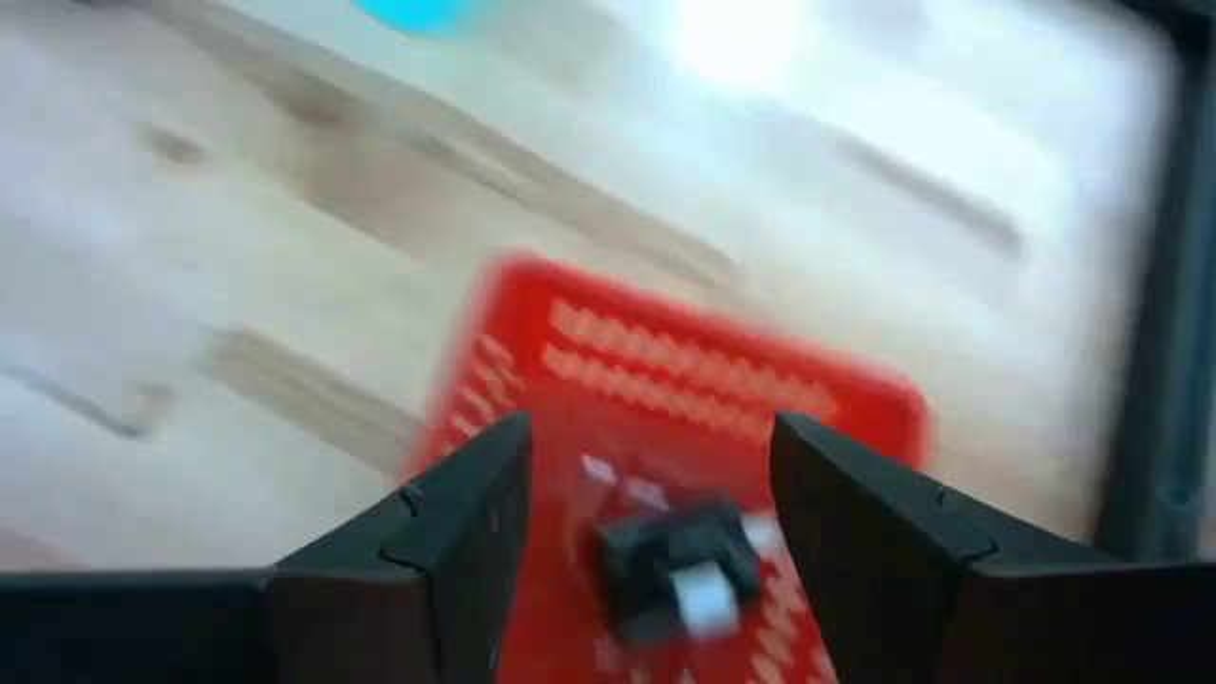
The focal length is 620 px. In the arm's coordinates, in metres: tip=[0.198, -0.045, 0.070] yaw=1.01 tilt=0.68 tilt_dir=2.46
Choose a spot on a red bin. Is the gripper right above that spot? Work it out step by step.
Red bin: at (646, 456)
Spot straight below the gripper: (612, 484)
Error right in the image ~ 0.011 m
Error up in the image ~ 0.009 m
Image right, in the arm's axes = (cos(yaw), sin(yaw)) = (cos(1.01), sin(1.01)) = (0.532, 0.847)
Image up, in the arm's axes = (-sin(yaw), cos(yaw)) = (-0.847, 0.532)
Move = error right * image right + error up * image up = 0.011 * (0.532, 0.847) + 0.009 * (-0.847, 0.532) = (-0.002, 0.014) m
New position = tip + move = (0.198, -0.045) + (-0.002, 0.014) = (0.196, -0.031) m
Length of the move = sqrt((-0.002)**2 + 0.014**2) = 0.014 m
Lined up (within 0.02 m)? 0.014 < 0.02, so yes
